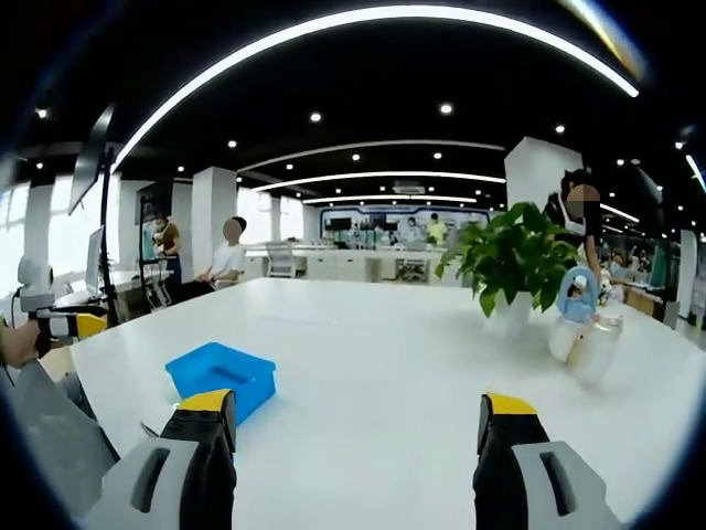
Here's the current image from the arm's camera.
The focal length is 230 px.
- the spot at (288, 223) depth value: 524 cm
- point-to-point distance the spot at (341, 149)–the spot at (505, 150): 271 cm
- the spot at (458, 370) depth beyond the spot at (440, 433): 15 cm
